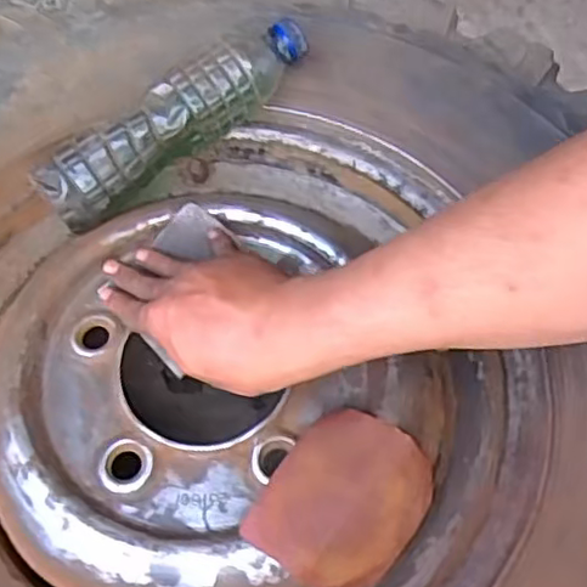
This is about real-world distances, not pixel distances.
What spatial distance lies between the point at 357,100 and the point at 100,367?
285 mm

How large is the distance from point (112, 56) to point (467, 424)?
0.389 meters

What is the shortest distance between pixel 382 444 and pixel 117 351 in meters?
0.187

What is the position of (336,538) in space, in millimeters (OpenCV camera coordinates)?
(25, 143, 442)

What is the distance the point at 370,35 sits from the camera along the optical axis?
60.7 cm

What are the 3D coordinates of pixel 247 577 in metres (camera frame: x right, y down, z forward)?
(-0.027, 0.162, 0.434)

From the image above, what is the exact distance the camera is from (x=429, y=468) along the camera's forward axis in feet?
1.575

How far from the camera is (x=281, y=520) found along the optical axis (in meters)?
0.439

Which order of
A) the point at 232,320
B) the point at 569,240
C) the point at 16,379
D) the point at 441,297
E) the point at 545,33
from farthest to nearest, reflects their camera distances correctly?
the point at 545,33, the point at 16,379, the point at 232,320, the point at 441,297, the point at 569,240

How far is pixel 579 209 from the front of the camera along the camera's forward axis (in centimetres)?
31.6

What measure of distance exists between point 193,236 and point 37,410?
0.161 meters

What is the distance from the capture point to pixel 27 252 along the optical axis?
0.574 meters

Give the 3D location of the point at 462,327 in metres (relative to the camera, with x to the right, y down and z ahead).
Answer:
(0.082, 0.016, 0.366)

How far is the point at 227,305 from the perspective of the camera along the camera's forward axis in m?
0.437

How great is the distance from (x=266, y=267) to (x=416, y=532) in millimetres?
191

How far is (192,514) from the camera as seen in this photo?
0.459 meters

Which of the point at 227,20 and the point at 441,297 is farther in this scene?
the point at 227,20

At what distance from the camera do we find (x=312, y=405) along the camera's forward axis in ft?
1.624

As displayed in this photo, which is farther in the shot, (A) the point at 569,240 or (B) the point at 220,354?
(B) the point at 220,354

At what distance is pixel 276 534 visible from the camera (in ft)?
1.428

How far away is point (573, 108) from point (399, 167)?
0.139m

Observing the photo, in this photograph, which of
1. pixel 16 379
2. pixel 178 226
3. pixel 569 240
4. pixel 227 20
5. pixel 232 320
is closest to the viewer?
pixel 569 240
